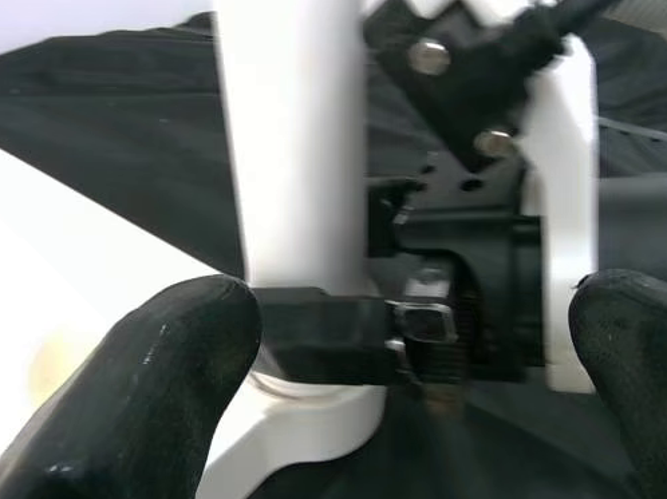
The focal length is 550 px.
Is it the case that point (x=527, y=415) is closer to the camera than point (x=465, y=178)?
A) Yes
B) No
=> B) No
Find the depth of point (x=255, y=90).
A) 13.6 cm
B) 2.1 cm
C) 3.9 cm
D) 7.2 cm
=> A) 13.6 cm
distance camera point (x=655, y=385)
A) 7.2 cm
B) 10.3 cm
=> A) 7.2 cm
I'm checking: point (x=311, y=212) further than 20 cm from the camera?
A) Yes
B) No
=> B) No
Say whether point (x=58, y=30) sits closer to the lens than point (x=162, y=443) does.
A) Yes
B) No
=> B) No
